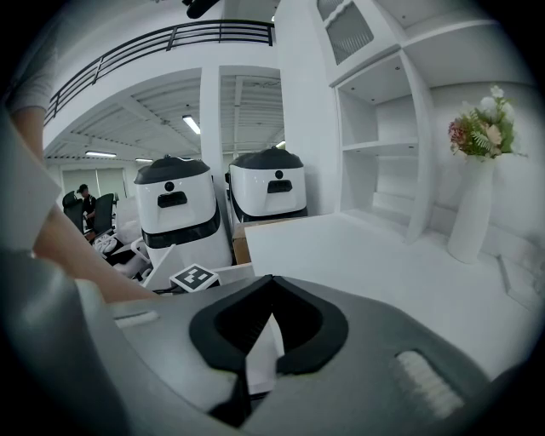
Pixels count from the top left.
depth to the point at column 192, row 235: 70.1 cm
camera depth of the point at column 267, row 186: 74.9 cm
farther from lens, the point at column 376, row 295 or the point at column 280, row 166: The point at column 280, row 166
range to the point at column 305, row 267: 22.1 cm
